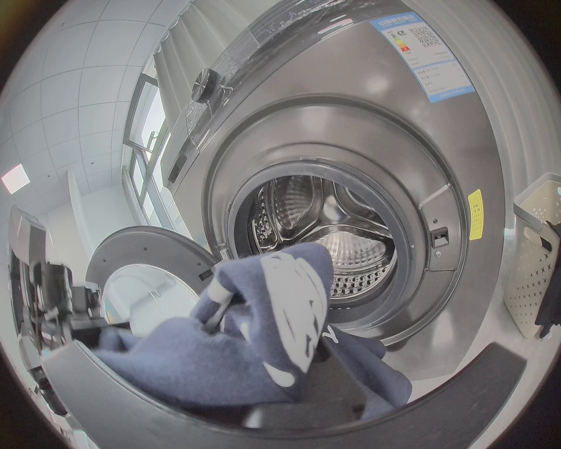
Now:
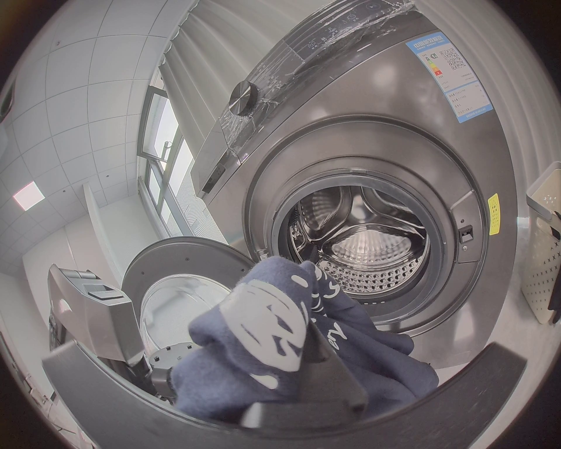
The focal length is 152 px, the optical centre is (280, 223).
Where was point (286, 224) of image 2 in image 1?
[244, 218]
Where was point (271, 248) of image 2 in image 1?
[228, 243]
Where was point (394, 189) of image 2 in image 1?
[352, 180]
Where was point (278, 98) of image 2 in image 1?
[233, 84]
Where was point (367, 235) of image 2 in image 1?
[339, 237]
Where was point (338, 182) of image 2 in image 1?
[288, 171]
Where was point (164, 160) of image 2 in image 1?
[149, 150]
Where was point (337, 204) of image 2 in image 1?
[309, 202]
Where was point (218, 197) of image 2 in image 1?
[181, 187]
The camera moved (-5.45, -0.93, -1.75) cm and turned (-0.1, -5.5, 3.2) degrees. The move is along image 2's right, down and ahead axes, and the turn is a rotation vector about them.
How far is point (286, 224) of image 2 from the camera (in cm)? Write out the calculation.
In image 1: (244, 218)
Lens distortion: small
Corrected for the turn = (244, 218) rotated by (0.1, 5.5, -3.2) degrees = (259, 219)
Shift in x = 259 - 286 = -27 px
Pixels from centre = 259 - 280 = -21 px
Depth = (focal length * move right - pixels from centre * move ahead) / shift = (152 * (-5.45) - (-21) * (-1.75)) / (-27) = (-828.4 - 36.75) / (-27) = -865.15 / (-27) = 32.0 cm
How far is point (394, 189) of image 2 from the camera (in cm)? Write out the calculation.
In image 1: (352, 180)
Lens distortion: too large to triangulate
Estimated depth: about 16.0 cm
